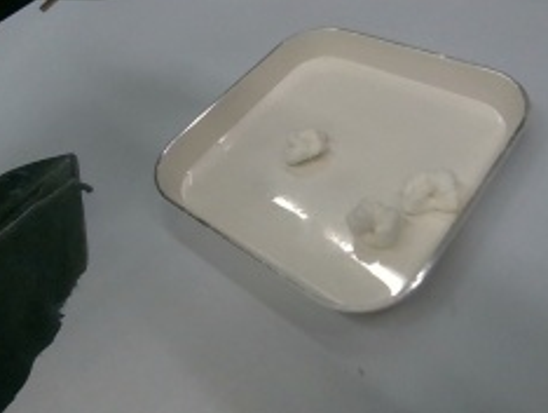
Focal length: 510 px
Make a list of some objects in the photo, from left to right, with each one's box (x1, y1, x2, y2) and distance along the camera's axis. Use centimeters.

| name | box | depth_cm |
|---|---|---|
| white square tray | [155, 28, 529, 312] | 27.8 |
| white cotton ball | [283, 129, 328, 167] | 26.8 |
| white cotton ball | [347, 199, 403, 249] | 22.0 |
| white cotton ball | [400, 169, 459, 214] | 22.6 |

